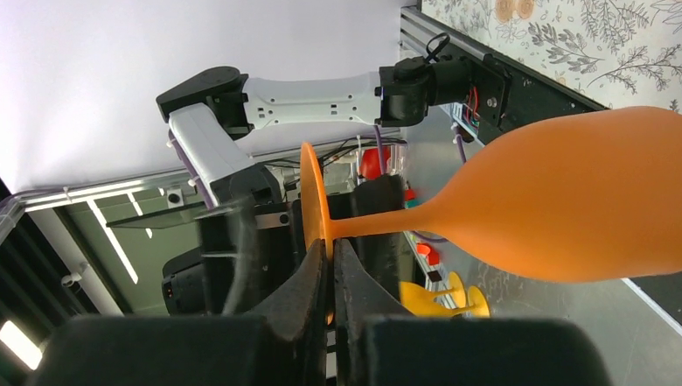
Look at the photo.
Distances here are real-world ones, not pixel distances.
Input: How far is the spot at <492, 234> away from the spot at <412, 154>?
Output: Best guess: 751 millimeters.
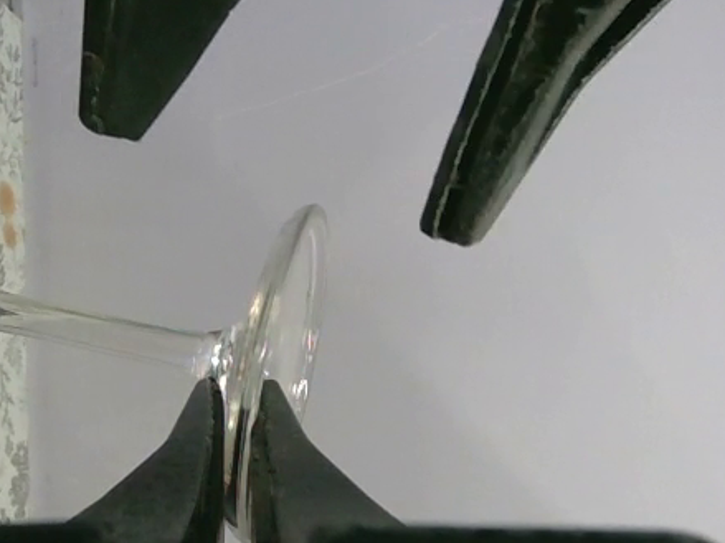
Input: How far is the spot at <210, 126> away from the spot at <55, 439>?
Output: Best guess: 399 millimeters.
